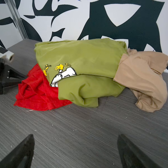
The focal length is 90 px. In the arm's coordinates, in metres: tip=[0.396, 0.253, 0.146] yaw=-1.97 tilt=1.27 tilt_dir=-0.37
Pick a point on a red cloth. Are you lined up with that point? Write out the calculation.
Red cloth: at (35, 92)
Going straight down, the gripper lands at: (82, 162)
Error right in the image: about -0.133 m
Error up in the image: about 0.160 m
Image right, in the arm's axes = (cos(yaw), sin(yaw)) = (cos(-1.97), sin(-1.97)) = (-0.389, -0.921)
Image up, in the arm's axes = (-sin(yaw), cos(yaw)) = (0.921, -0.389)
Move = error right * image right + error up * image up = -0.133 * (-0.389, -0.921) + 0.160 * (0.921, -0.389) = (0.199, 0.060) m
Target = tip + move = (0.396, 0.253) + (0.199, 0.060) = (0.595, 0.313) m
Length of the move = sqrt(0.199^2 + 0.060^2) = 0.208 m
Lined up (within 0.02 m)? 0.208 >= 0.02, so no
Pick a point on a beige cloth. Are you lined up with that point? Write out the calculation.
Beige cloth: at (144, 75)
Going straight down, the gripper lands at: (82, 162)
Error right in the image: about 0.171 m
Error up in the image: about 0.153 m
Image right, in the arm's axes = (cos(yaw), sin(yaw)) = (cos(-1.97), sin(-1.97)) = (-0.389, -0.921)
Image up, in the arm's axes = (-sin(yaw), cos(yaw)) = (0.921, -0.389)
Move = error right * image right + error up * image up = 0.171 * (-0.389, -0.921) + 0.153 * (0.921, -0.389) = (0.074, -0.217) m
Target = tip + move = (0.396, 0.253) + (0.074, -0.217) = (0.470, 0.036) m
Length of the move = sqrt(0.074^2 + (-0.217)^2) = 0.229 m
Lined up (within 0.02 m)? 0.229 >= 0.02, so no
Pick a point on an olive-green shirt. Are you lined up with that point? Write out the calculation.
Olive-green shirt: at (79, 61)
Going straight down, the gripper lands at: (82, 162)
Error right in the image: about 0.007 m (as if seen from straight overhead; perspective puts the point's pixel left of the landing spot)
Error up in the image: about 0.213 m
Image right, in the arm's axes = (cos(yaw), sin(yaw)) = (cos(-1.97), sin(-1.97)) = (-0.389, -0.921)
Image up, in the arm's axes = (-sin(yaw), cos(yaw)) = (0.921, -0.389)
Move = error right * image right + error up * image up = 0.007 * (-0.389, -0.921) + 0.213 * (0.921, -0.389) = (0.193, -0.089) m
Target = tip + move = (0.396, 0.253) + (0.193, -0.089) = (0.589, 0.164) m
Length of the move = sqrt(0.193^2 + (-0.089)^2) = 0.213 m
Lined up (within 0.02 m)? 0.213 >= 0.02, so no
